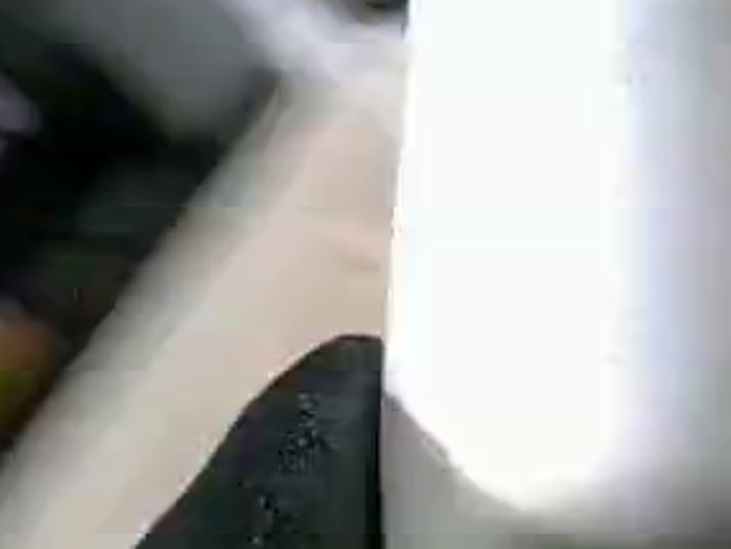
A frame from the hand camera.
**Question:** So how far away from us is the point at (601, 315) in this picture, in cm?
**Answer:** about 7.9 cm

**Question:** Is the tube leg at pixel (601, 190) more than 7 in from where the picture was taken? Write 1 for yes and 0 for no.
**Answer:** 0

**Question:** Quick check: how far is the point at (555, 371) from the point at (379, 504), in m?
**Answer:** about 0.020 m

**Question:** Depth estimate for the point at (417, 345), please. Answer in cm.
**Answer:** about 8.7 cm

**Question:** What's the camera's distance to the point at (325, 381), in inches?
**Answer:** about 3.6 in

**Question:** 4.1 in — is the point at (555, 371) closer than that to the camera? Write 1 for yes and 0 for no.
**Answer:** 1

